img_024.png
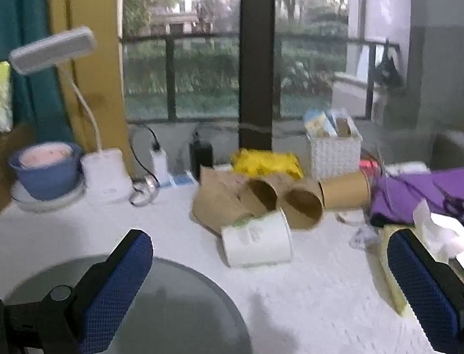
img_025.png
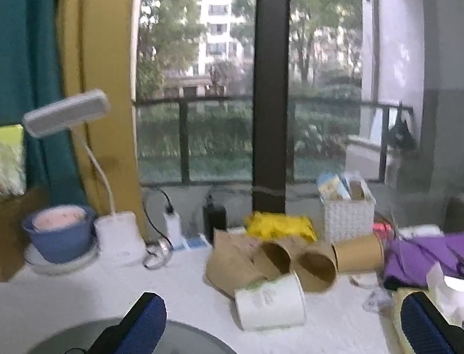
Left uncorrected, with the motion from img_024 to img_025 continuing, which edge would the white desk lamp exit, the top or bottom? bottom
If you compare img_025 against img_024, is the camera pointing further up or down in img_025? up
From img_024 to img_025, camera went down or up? up
